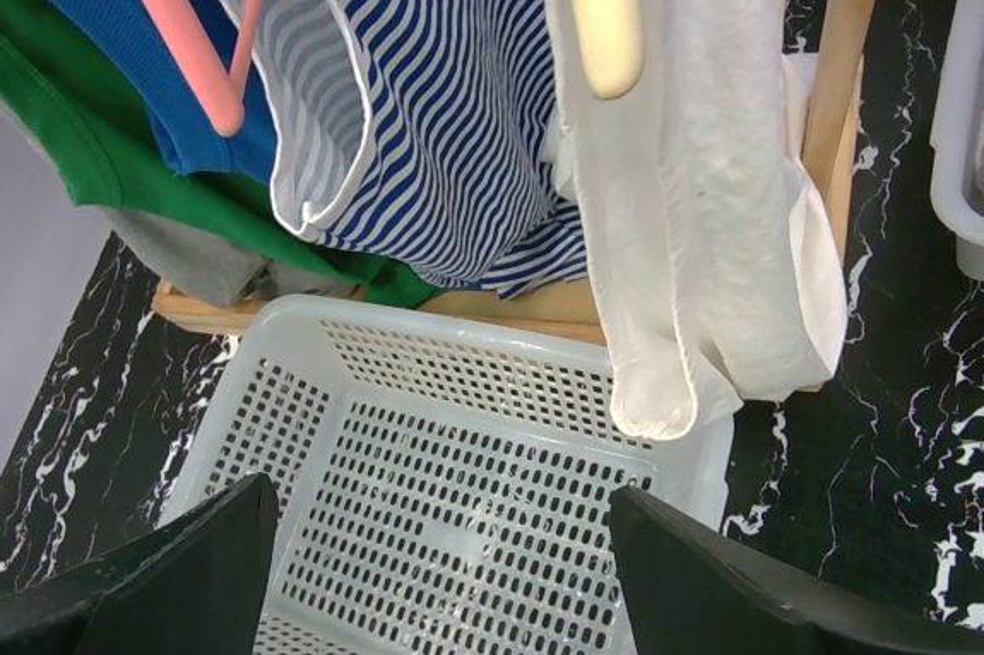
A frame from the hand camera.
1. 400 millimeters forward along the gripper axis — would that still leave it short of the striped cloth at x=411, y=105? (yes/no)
no
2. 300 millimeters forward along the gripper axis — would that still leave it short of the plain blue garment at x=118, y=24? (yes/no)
no
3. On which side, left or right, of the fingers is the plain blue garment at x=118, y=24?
left
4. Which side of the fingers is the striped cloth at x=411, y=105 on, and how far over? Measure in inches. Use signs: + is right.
-0.4
